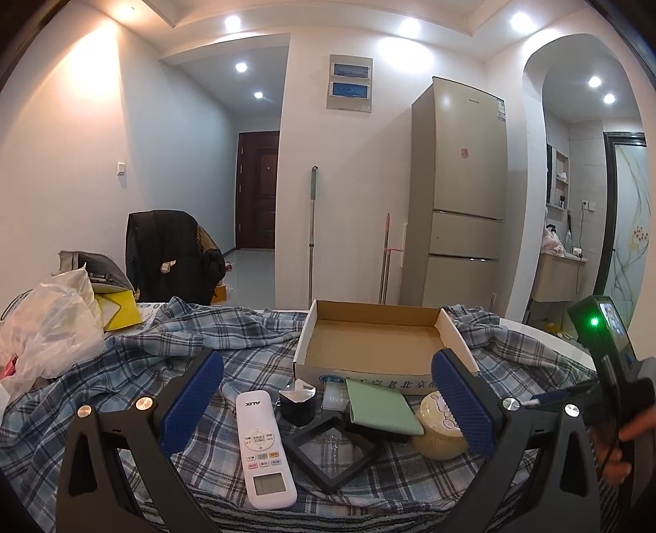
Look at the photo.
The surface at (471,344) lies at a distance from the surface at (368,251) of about 143 centimetres.
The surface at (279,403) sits 26 centimetres from the camera.
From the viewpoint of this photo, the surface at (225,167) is 349 centimetres away.
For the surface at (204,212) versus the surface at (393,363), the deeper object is the surface at (204,212).
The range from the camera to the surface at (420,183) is 144 centimetres.
